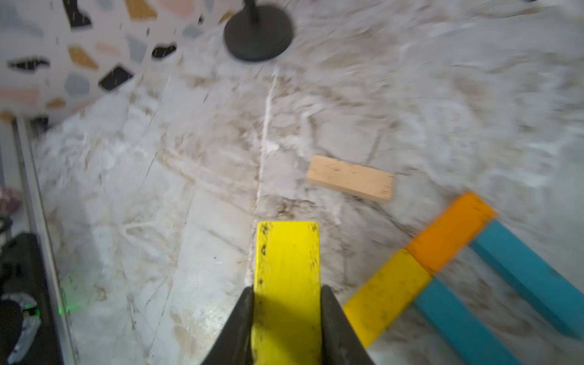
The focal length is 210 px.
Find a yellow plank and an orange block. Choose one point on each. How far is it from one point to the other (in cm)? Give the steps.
Yellow plank: pixel (286, 340), depth ~ 7.8 cm
Orange block: pixel (467, 216), depth ~ 19.3 cm
Offset in the image plane ~ 17.2 cm
Depth offset = 19.3 - 7.8 = 11.5 cm
Straight-line distance = sqrt(offset in the image plane**2 + depth offset**2) = sqrt(17.2**2 + 11.5**2) = 20.7 cm
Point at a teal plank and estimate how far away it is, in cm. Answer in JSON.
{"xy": [497, 238], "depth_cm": 18.3}
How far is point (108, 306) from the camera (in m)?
0.213
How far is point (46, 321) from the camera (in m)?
0.210
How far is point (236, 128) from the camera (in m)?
0.277
